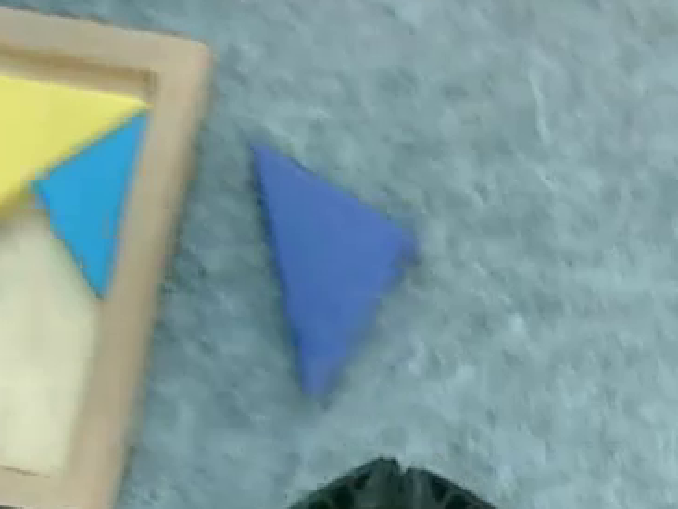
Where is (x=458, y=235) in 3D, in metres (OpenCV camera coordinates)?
(0.030, -0.005, 0.210)

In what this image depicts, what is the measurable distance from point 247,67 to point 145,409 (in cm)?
9.1

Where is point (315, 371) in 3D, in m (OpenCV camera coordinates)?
(-0.006, 0.028, 0.200)

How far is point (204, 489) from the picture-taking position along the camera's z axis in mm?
208

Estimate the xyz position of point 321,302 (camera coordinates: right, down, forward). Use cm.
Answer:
(-0.4, 1.2, 20.3)

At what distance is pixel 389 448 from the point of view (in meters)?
0.202

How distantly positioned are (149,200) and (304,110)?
45 millimetres

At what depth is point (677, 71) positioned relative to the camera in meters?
0.208

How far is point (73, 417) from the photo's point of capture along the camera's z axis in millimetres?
212

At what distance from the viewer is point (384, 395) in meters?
0.205

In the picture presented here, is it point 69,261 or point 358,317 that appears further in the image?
point 69,261

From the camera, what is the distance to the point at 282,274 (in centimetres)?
20.6

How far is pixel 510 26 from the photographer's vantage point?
0.218 m

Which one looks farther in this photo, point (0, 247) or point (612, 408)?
point (0, 247)

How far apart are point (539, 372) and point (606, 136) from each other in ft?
0.206

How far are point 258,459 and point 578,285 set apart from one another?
9.0 centimetres

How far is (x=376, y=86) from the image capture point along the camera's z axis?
0.724ft

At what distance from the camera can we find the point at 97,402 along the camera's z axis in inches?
8.27

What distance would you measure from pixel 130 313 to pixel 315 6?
9.2cm

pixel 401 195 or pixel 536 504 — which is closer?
pixel 536 504

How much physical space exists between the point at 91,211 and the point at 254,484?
78mm
